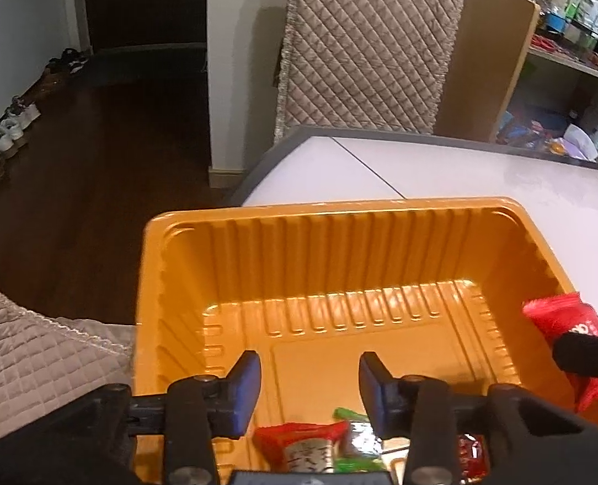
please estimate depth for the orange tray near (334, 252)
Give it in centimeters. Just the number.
28.2

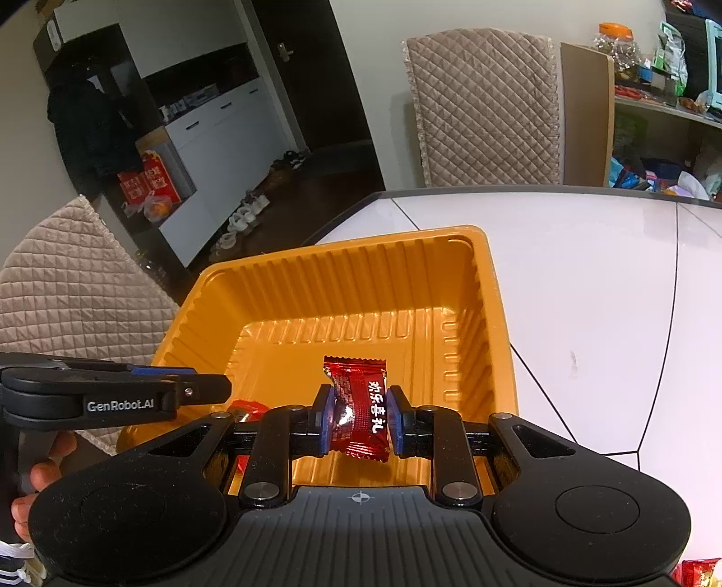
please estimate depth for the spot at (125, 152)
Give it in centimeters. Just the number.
147.9

